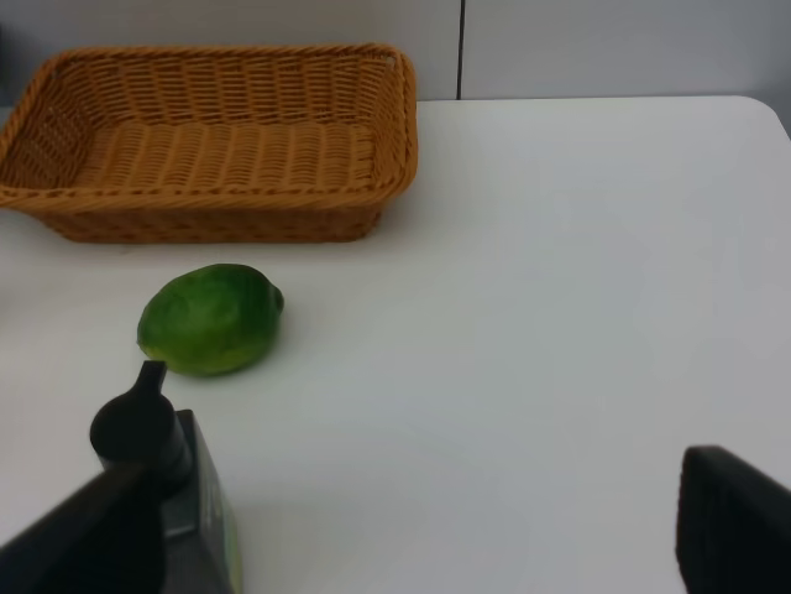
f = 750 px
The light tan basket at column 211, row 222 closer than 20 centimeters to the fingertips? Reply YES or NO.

NO

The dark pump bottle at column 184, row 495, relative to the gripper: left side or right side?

Left for the dark pump bottle at column 184, row 495.

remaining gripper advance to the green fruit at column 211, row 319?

The green fruit at column 211, row 319 is 30.7 centimeters ahead.

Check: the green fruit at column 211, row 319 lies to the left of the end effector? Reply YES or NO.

YES

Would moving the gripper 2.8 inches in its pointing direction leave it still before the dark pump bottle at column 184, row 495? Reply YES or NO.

YES

